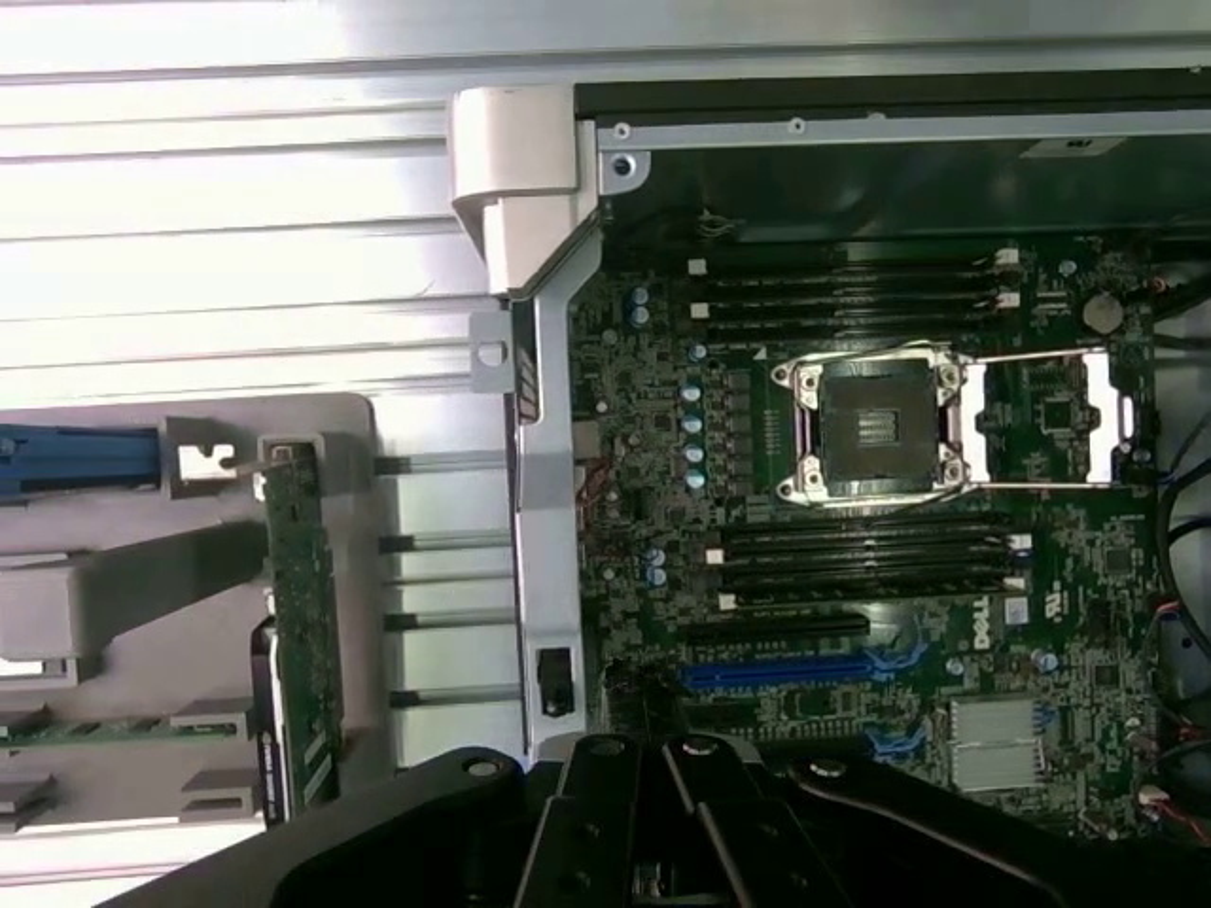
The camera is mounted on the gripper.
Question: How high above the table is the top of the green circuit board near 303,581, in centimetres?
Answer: 7.9

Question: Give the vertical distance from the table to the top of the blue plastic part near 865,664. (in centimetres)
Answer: 2.7

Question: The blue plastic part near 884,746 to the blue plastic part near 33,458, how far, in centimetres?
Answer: 37.7

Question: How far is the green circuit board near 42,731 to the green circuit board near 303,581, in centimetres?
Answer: 16.5

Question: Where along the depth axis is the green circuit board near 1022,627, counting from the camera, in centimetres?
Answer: 36.8

